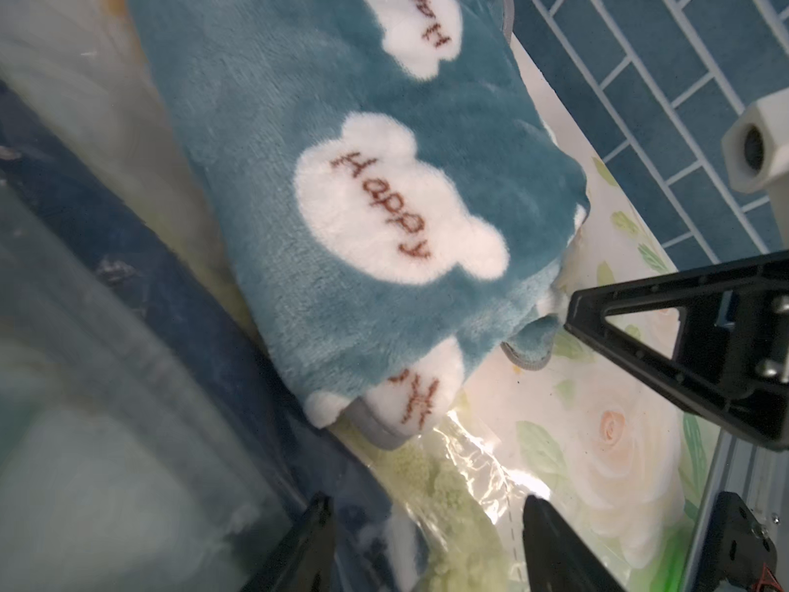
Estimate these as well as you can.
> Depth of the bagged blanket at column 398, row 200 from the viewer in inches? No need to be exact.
5 in
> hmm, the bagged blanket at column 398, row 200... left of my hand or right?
left
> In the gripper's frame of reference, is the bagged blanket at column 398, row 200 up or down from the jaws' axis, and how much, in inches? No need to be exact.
3 in up
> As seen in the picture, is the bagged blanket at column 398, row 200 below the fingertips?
no
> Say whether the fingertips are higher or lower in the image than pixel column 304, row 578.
higher
